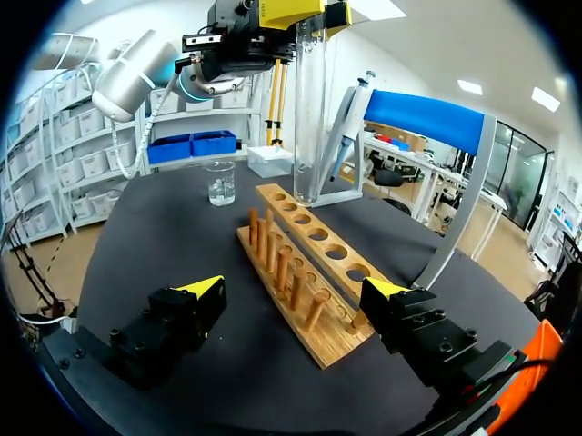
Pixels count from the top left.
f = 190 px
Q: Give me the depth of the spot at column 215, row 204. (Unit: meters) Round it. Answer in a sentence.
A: The camera is separated from the spot at column 215, row 204 by 0.4m.
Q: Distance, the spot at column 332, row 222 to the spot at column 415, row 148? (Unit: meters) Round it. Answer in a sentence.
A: The estimated distance from the spot at column 415, row 148 to the spot at column 332, row 222 is 3.3m.
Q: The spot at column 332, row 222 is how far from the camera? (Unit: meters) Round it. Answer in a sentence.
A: Looking through the camera, the spot at column 332, row 222 is about 0.4m away.
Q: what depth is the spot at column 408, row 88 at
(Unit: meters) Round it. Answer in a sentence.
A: From the lens, the spot at column 408, row 88 is about 3.2m away.
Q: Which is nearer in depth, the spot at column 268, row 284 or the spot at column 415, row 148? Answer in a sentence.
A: Between the spot at column 268, row 284 and the spot at column 415, row 148, the lens is nearest to the spot at column 268, row 284.
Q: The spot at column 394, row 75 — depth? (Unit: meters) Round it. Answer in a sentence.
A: In camera coordinates, the spot at column 394, row 75 has a depth of 2.8m.
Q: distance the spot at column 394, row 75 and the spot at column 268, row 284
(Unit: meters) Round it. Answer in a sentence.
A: The distance separating the spot at column 394, row 75 and the spot at column 268, row 284 is roughly 4.5m.
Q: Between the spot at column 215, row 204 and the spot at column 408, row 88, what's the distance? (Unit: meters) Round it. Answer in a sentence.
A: The spot at column 408, row 88 lies at a distance from the spot at column 215, row 204 of about 4.9m.
